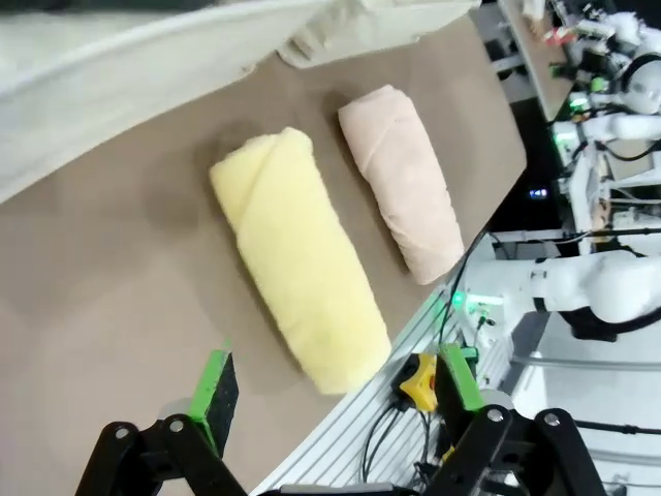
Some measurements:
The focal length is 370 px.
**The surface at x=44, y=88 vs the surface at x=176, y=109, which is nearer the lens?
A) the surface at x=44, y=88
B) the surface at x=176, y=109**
A

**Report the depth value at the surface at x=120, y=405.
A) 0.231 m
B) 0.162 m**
A

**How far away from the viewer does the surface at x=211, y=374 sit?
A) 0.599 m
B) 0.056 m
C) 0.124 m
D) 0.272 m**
C

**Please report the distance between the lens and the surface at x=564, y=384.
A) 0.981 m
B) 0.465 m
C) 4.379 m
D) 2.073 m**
D

